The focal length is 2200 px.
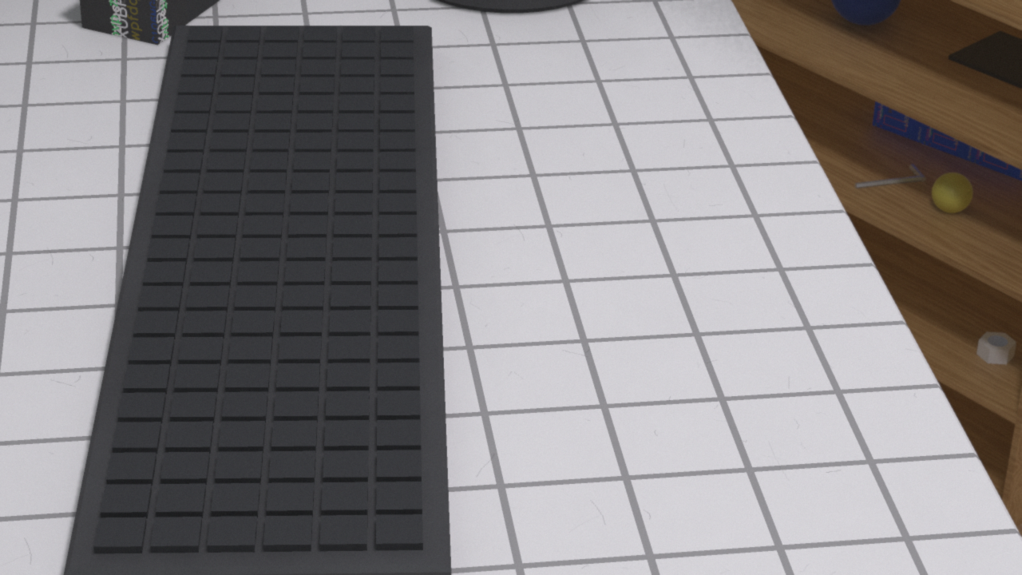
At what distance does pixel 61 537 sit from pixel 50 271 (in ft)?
0.600

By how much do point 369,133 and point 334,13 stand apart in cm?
17.1

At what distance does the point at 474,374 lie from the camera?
867mm

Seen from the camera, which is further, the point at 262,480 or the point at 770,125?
the point at 770,125

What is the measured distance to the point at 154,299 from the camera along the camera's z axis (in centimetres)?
87.7

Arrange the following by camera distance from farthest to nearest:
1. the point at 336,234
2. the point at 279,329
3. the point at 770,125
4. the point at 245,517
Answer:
the point at 770,125 > the point at 336,234 > the point at 279,329 > the point at 245,517

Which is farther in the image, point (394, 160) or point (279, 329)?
point (394, 160)

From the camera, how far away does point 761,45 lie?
2208 millimetres

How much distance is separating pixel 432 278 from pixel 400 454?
12.7 centimetres

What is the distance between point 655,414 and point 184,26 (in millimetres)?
381

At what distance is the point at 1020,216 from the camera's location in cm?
217.8

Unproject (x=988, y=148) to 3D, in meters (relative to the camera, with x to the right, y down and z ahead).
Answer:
(0.439, -0.128, 2.021)

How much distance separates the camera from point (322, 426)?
810 millimetres

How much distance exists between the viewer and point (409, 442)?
798 millimetres

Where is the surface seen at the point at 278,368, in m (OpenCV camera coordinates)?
(-0.089, 0.031, 0.837)

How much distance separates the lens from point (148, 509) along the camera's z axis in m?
0.763

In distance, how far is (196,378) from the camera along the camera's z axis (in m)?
0.830

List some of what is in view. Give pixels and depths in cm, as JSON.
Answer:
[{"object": "keyboard", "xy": [278, 319], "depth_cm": 87.2}]
